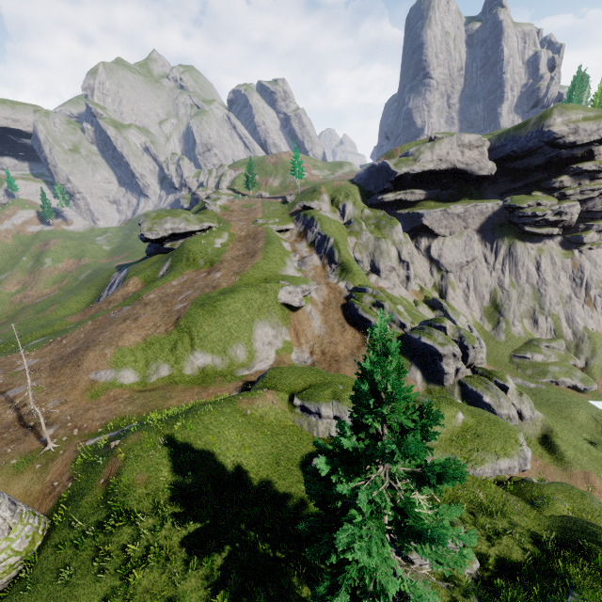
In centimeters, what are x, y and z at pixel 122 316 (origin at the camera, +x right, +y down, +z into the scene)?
(-2060, 179, 3478)

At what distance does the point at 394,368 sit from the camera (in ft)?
28.4

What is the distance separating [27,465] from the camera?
1922 centimetres

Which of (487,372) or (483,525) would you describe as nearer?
(483,525)

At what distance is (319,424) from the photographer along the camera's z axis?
71.8ft

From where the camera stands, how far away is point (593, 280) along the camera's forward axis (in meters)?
57.8

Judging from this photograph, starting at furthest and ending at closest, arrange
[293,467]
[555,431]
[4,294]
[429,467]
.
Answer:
[4,294] > [555,431] > [293,467] > [429,467]

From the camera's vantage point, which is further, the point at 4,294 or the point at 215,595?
the point at 4,294

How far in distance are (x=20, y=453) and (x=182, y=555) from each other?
49.0ft

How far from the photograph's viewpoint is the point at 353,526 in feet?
27.2

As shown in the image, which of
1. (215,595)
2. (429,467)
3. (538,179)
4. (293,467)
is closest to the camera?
(429,467)

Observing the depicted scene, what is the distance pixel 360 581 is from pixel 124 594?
1000 centimetres

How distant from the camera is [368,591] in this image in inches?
338

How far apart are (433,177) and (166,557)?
2692 inches

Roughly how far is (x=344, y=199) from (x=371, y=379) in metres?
60.5

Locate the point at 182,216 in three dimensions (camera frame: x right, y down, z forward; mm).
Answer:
(-21915, -15505, 55438)

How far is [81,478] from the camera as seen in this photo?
1750cm

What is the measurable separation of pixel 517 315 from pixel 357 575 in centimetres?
6319

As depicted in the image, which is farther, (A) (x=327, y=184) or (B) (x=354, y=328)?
(A) (x=327, y=184)

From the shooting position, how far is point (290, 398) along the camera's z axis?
2347 cm

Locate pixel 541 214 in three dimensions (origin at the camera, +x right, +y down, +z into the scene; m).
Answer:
(44.84, -16.06, 56.16)

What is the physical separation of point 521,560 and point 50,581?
20.7m

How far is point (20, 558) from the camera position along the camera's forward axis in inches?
540
